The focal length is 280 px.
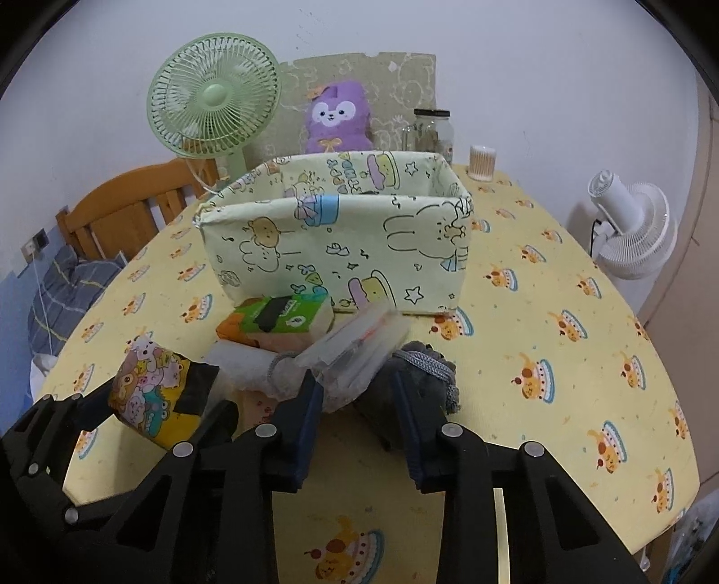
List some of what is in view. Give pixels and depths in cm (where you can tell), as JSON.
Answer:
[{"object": "glass jar", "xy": [432, 130]}, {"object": "purple plush", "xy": [339, 117], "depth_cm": 44.9}, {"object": "pale yellow fabric storage box", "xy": [342, 238], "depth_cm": 17.4}, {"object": "grey cloth", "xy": [425, 369], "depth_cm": 13.7}, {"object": "white fan", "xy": [634, 229]}, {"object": "white pack", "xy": [243, 360], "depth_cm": 15.5}]

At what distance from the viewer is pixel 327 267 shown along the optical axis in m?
0.191

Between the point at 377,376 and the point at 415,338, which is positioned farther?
the point at 415,338

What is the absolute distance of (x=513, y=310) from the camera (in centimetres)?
21.3

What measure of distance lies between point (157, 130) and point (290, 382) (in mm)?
429

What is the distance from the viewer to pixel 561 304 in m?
0.214

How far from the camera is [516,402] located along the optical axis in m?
0.153

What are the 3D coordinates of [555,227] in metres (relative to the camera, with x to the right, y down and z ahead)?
(0.303, -0.124, 0.333)

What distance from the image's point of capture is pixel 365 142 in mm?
483

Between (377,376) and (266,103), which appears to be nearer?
(377,376)

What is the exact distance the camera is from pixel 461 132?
51.7cm

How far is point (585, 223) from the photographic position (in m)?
0.605

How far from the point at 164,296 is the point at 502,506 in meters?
0.363

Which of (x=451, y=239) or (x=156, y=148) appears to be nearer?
(x=451, y=239)

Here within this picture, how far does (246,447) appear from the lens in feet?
0.216

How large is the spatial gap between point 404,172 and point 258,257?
18.2cm

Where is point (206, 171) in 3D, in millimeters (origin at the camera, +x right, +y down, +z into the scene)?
(-390, -352, 574)

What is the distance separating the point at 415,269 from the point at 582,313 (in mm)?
181
